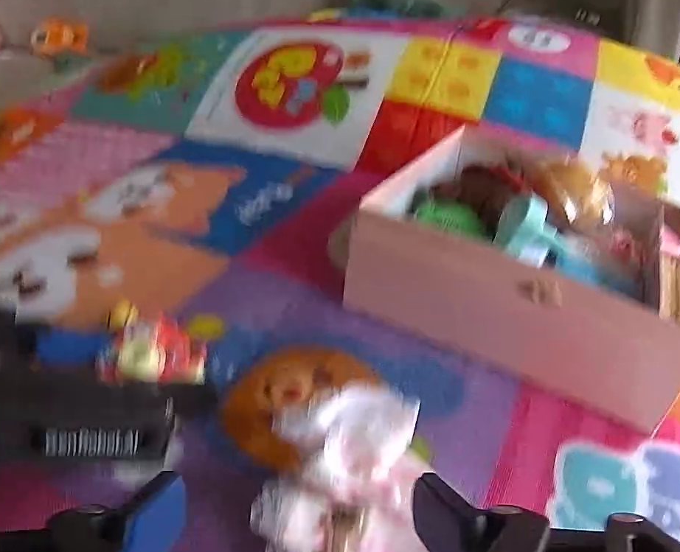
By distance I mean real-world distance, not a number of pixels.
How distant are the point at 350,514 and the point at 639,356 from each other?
0.166 metres

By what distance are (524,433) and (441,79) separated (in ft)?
1.266

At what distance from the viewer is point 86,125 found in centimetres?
60.4

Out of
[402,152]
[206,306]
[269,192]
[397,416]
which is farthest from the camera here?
[402,152]

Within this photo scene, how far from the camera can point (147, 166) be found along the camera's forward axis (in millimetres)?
499

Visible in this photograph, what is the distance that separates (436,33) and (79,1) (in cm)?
138.3

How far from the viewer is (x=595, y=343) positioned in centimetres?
25.2

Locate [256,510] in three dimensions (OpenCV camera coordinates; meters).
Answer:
(-0.030, 0.084, 0.183)

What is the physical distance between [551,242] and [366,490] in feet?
0.641

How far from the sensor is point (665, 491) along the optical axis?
224mm

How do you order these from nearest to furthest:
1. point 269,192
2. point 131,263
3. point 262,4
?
point 131,263, point 269,192, point 262,4

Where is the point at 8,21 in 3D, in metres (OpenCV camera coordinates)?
(-1.134, -0.959, 1.543)

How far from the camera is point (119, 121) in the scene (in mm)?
596

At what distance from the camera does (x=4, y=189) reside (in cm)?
48.9

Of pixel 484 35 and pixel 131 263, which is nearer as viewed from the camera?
pixel 131 263

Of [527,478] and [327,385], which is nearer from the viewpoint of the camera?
[527,478]

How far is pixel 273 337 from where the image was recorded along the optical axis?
11.76 inches

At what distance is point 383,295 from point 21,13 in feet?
6.200

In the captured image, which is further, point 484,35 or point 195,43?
point 195,43

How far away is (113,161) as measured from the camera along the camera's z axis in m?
0.527

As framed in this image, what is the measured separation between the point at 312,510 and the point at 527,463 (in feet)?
0.381

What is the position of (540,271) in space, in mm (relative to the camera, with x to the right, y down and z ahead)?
(98, -4, 255)

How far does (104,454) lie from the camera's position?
150 millimetres
